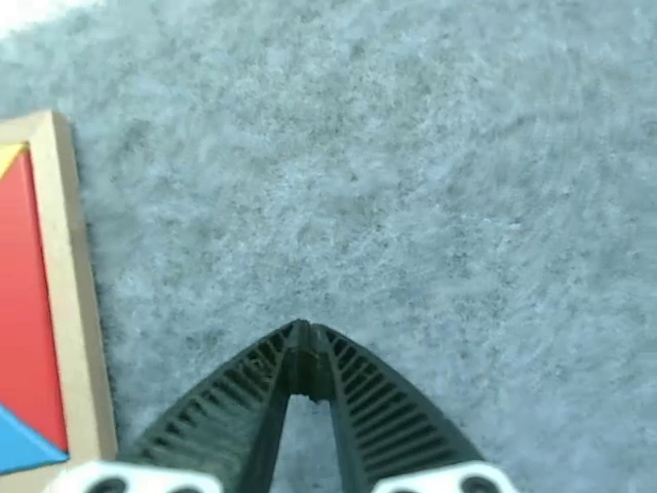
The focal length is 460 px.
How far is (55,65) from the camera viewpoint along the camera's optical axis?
164 mm

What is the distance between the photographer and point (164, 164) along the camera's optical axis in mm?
152

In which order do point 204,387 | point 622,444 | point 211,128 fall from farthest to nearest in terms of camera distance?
1. point 211,128
2. point 622,444
3. point 204,387

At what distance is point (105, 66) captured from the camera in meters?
0.16

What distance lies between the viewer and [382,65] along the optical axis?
0.484ft

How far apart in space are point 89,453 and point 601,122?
0.17 metres

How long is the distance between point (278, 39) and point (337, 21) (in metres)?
0.02

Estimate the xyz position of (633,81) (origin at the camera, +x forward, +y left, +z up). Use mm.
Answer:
(136, -86, 49)

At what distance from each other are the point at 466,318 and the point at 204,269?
0.08 m

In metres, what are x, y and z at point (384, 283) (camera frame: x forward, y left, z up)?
(0.137, -0.013, -0.011)

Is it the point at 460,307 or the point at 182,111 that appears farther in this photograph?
the point at 182,111

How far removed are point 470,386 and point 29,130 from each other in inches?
6.27

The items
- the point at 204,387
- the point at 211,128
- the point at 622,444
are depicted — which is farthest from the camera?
the point at 211,128

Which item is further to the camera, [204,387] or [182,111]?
[182,111]

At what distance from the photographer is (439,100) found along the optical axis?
143mm

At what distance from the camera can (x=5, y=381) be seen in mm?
137

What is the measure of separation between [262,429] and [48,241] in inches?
3.93

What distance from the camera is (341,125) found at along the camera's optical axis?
14.7 cm

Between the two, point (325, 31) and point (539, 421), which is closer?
point (539, 421)

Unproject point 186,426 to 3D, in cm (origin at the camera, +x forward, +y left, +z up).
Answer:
(8.6, 2.9, -3.3)

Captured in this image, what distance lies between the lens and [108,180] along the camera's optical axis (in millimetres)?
154

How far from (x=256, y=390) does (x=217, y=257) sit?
59 mm

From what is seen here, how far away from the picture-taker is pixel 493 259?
13.4 centimetres
